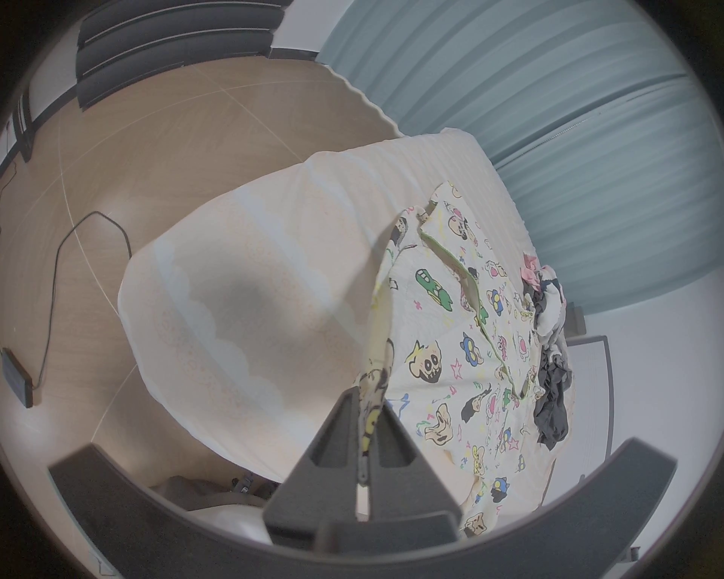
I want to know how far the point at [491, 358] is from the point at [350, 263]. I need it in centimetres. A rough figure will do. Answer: Measured in 3D, the distance from the point at [491, 358] to the point at [350, 263] is 26cm.
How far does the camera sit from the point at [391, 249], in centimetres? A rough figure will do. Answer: In camera coordinates, the point at [391, 249] has a depth of 17cm.
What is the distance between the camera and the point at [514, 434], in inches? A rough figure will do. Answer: The distance between the lens and the point at [514, 434] is 10in.
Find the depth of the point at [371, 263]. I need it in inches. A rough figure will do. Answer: The distance from the camera to the point at [371, 263] is 7in.
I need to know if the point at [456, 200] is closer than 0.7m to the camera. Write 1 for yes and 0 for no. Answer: 1
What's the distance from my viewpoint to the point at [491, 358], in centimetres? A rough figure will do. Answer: Measured from the camera, the point at [491, 358] is 25cm away.
